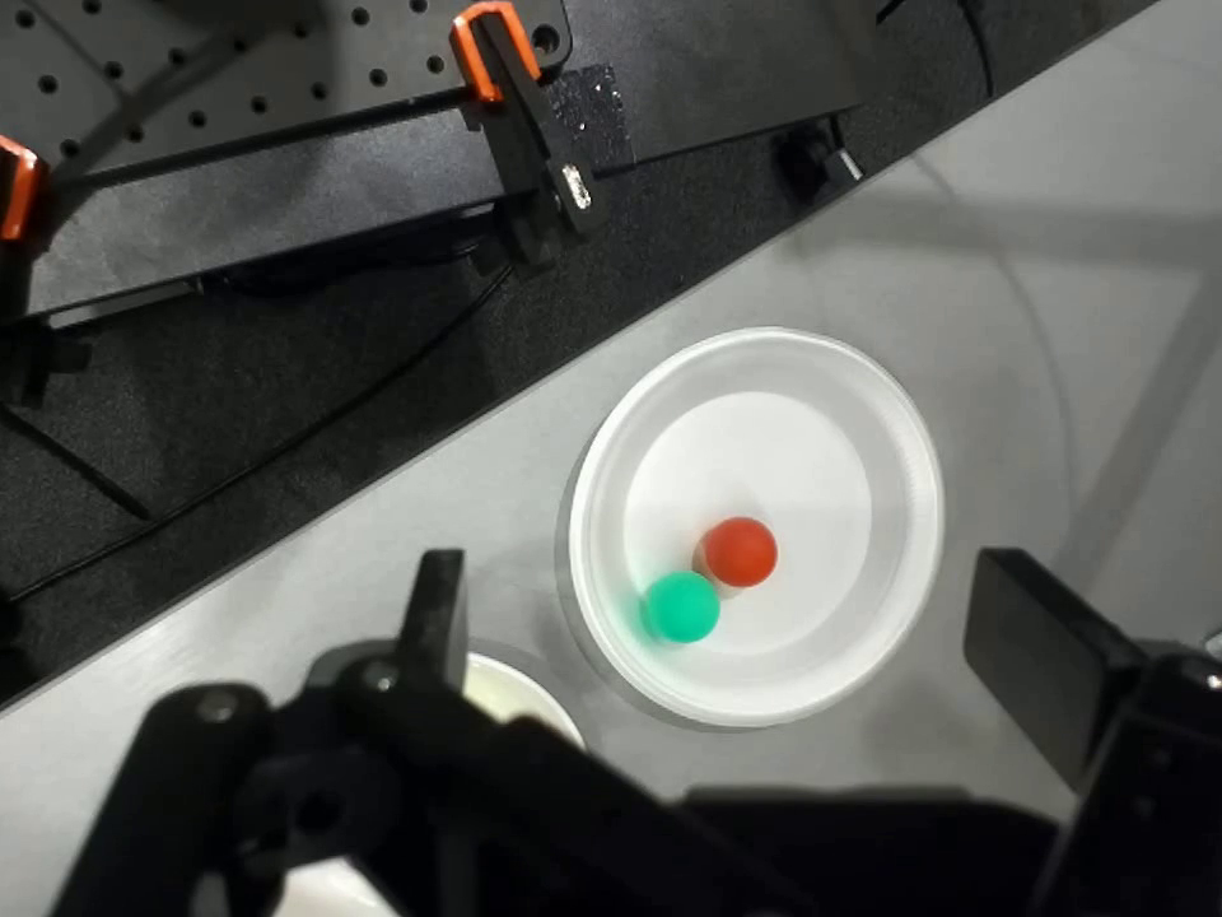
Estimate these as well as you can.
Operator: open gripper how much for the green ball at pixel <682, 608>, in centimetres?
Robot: ~4.3 centimetres
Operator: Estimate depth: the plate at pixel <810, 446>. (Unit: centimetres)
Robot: ~53.8 centimetres
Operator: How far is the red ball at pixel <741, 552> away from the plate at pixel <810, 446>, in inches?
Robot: ~3.3 inches
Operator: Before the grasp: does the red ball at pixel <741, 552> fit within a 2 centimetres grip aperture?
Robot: no
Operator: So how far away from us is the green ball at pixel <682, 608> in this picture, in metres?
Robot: ~0.496 metres
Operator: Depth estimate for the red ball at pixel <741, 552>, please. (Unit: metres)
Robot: ~0.500 metres
